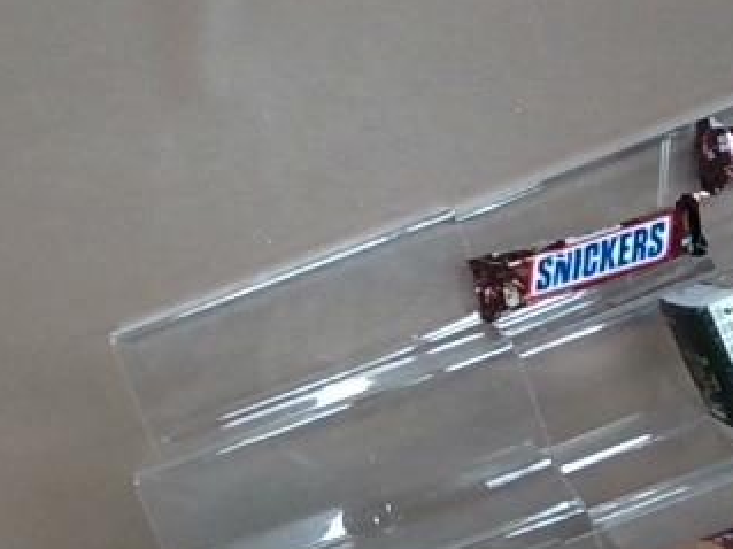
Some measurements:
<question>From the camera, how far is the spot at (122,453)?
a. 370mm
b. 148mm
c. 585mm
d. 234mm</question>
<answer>c</answer>
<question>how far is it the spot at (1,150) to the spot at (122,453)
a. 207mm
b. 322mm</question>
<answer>a</answer>
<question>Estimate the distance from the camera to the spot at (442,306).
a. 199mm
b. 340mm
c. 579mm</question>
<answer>c</answer>
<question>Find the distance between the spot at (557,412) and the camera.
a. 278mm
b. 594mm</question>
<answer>b</answer>
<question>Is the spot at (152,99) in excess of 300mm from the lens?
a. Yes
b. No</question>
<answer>a</answer>
